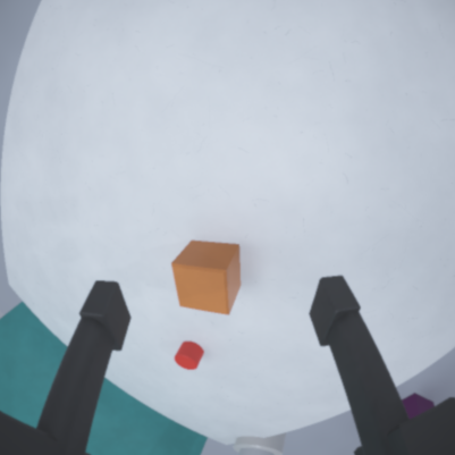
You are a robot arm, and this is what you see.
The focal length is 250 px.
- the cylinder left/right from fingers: Left: 2.9 cm
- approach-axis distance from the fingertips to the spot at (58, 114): 14.3 cm
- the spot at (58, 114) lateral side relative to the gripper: Left
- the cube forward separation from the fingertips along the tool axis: 5.0 cm
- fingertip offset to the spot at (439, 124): Right: 13.5 cm, up: 7.0 cm and forward: 5.2 cm
